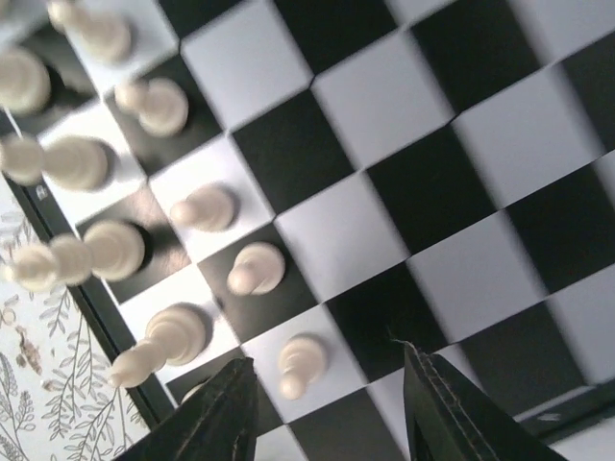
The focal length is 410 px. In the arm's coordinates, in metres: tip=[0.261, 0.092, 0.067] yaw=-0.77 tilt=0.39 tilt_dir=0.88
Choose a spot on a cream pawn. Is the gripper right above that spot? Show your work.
Cream pawn: at (301, 365)
Going straight down, the gripper lands at: (344, 330)
Gap right in the picture: about -0.012 m
Gap up in the picture: about -0.008 m
Picture right, in the arm's axes = (cos(yaw), sin(yaw)) = (cos(-0.77), sin(-0.77)) = (0.718, -0.696)
Picture up, in the arm's axes = (-sin(yaw), cos(yaw)) = (0.696, 0.718)
Move = gap right * picture right + gap up * picture up = -0.012 * (0.718, -0.696) + (-0.008) * (0.696, 0.718) = (-0.014, 0.003) m
Target = tip + move = (0.261, 0.092) + (-0.014, 0.003) = (0.247, 0.095) m
Distance to move = sqrt((-0.014)^2 + 0.003^2) = 0.014 m
Lined up (within 0.02 m)? 0.014 < 0.02, so yes
